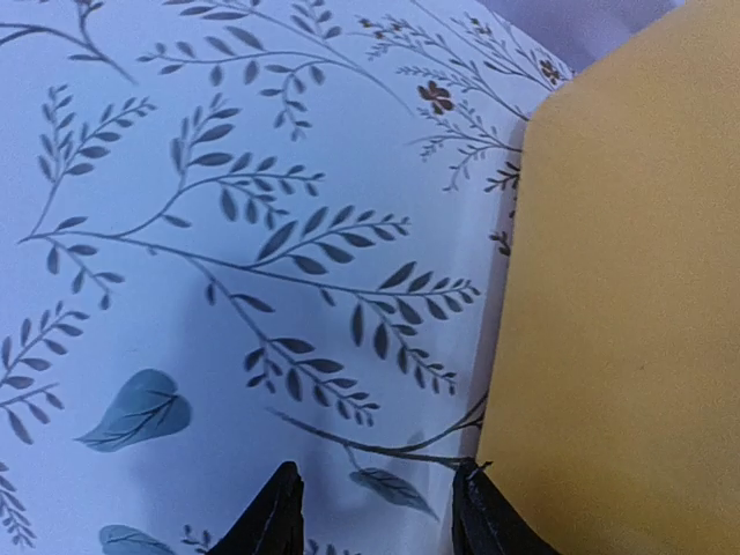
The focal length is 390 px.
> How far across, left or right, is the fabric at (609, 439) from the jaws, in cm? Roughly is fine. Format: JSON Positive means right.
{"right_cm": 6}
